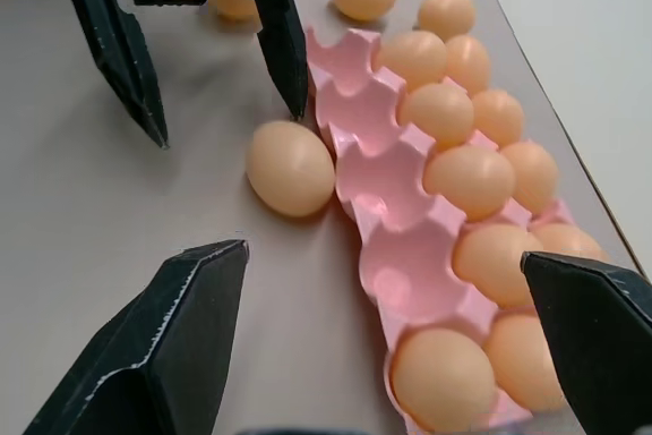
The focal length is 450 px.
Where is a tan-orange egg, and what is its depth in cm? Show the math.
Pixel: (442, 374)
Edges: (412, 335), (471, 423)
Size in pixels = √((471 − 412)² + (423 − 335)²) = 106 px
True size ≈ 3.9 cm
Depth = focal length × true size ÷ size in pixels = 450 × 3.9 ÷ 106 = 16.6 cm
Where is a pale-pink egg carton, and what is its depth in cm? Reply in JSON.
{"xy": [411, 227], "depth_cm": 19.7}
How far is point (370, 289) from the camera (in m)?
0.18
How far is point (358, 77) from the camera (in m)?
0.26
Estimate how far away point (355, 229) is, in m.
0.23
